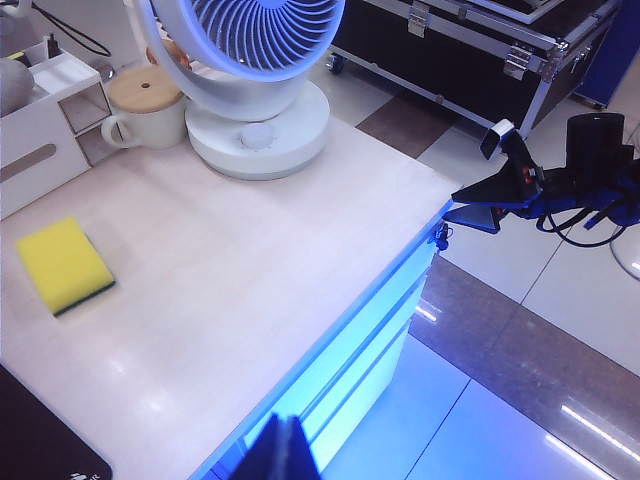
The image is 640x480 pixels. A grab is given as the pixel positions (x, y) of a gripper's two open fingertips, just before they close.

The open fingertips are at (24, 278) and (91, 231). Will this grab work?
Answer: Yes

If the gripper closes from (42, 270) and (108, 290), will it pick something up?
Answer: No

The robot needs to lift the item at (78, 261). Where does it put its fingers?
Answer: [[27, 289], [106, 249]]

